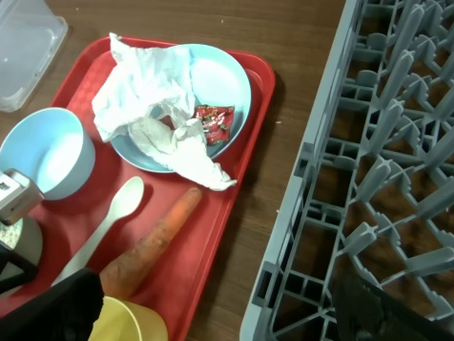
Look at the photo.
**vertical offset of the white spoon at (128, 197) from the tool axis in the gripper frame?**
Down: 102 mm

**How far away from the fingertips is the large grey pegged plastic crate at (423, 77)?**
327 mm

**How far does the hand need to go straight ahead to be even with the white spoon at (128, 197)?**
236 mm

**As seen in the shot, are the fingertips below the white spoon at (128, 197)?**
Yes

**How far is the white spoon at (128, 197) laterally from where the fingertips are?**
Left: 101 mm

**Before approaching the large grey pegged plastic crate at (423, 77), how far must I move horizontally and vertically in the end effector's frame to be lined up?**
Right: 208 mm, up: 28 mm

